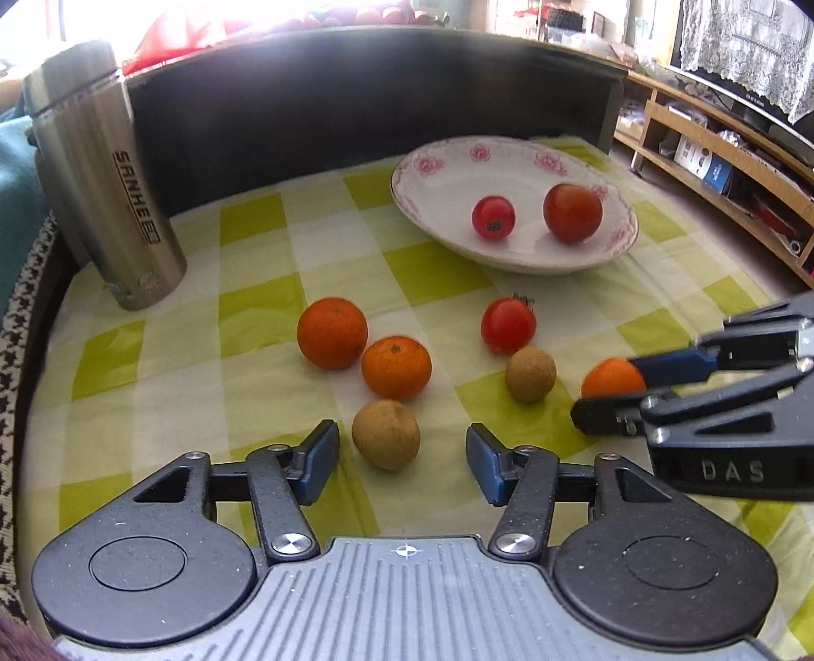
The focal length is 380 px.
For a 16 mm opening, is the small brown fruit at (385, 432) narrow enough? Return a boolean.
False
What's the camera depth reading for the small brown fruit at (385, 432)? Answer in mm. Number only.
143
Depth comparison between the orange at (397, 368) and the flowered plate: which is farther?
flowered plate
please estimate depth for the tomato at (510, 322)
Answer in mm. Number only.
182
